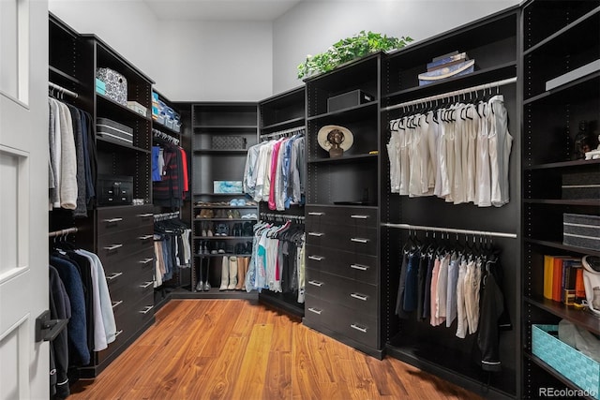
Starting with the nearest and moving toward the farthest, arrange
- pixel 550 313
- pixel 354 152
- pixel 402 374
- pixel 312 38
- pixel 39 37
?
pixel 39 37
pixel 550 313
pixel 402 374
pixel 354 152
pixel 312 38

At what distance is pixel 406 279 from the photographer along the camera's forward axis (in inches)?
91.7

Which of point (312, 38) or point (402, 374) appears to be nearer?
point (402, 374)

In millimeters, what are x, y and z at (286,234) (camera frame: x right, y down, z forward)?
(-140, 357, 3363)

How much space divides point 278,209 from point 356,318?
132 cm

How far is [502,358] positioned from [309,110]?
245 cm

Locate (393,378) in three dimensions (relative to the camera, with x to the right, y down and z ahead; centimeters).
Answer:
(63, 121, 220)

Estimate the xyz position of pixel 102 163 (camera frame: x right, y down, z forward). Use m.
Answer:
(-1.71, -0.32, 2.83)

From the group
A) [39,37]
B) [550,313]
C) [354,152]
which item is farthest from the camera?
[354,152]

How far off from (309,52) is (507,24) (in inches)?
86.3

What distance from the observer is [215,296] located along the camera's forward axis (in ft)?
12.6

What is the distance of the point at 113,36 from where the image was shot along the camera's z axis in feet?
10.6

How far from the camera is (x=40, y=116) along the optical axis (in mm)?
833

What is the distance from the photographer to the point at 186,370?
2281mm

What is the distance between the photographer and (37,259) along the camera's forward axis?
32.3 inches

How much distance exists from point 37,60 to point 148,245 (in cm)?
232

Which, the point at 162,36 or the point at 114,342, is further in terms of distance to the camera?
the point at 162,36

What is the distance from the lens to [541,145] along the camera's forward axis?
1842 mm

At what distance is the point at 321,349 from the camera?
2605 mm

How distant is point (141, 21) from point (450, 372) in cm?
451

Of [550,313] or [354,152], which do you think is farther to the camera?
[354,152]

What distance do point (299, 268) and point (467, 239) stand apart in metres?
1.53

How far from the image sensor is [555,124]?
185 cm
